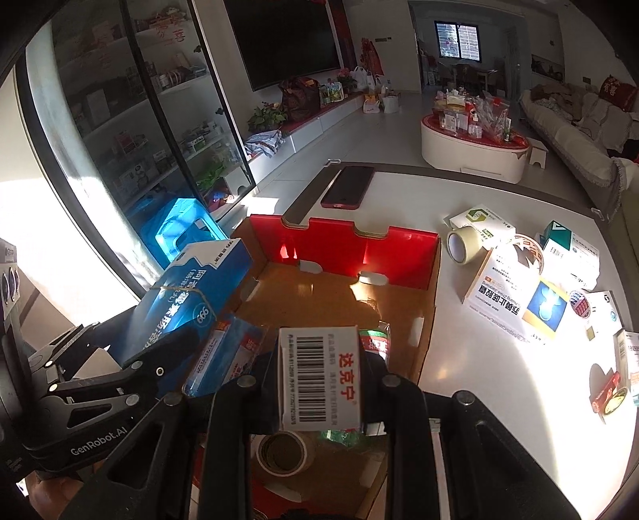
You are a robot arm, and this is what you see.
lens-to-bench @ (479, 380) distance: 196 millimeters
the small white barcode box @ (320, 376) distance to camera: 79 millimeters
the open cardboard box @ (399, 248) depth: 250 millimeters
the surface at (481, 102) distance from lens: 965 millimeters
d_depth(the surface at (255, 100), the surface at (353, 231)): 1370 millimeters
real distance the small white barcode box @ (320, 376) to the bench @ (479, 380): 217 millimeters
the surface at (358, 61) camera distance: 2795 millimeters
the surface at (472, 193) depth estimate: 396 millimeters
